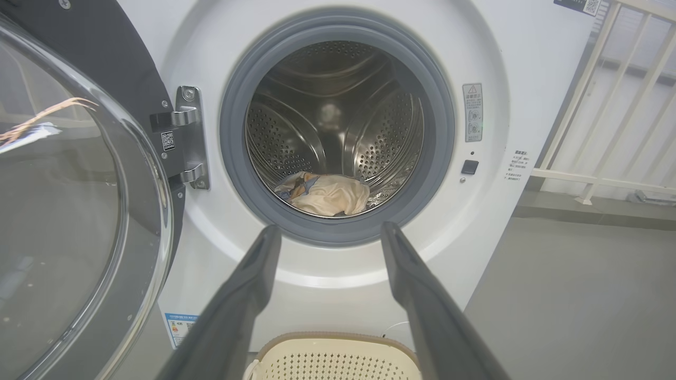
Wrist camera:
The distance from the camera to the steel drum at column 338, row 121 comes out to 672 mm.
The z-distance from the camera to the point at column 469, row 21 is 292 mm.
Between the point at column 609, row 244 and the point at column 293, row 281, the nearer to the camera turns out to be the point at column 293, row 281.
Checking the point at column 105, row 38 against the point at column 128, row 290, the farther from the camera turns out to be the point at column 128, row 290.
